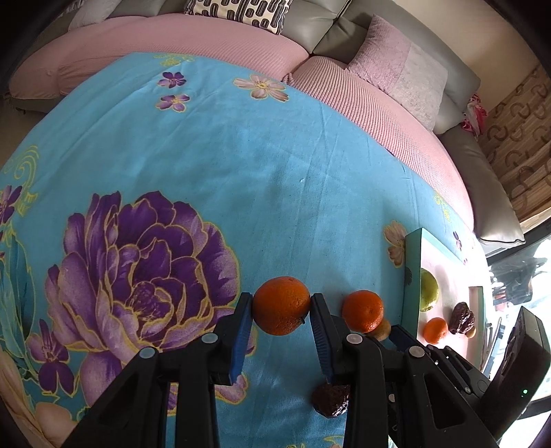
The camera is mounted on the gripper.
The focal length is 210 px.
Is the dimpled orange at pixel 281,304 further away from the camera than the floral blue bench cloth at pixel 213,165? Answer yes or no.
No

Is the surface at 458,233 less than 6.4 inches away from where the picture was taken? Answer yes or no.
No

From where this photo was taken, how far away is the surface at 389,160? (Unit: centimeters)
32.0 centimeters

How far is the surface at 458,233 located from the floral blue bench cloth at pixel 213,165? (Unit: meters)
0.513 meters

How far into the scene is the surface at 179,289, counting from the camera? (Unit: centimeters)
13.4 centimeters

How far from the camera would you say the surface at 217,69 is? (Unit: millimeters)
238 millimeters

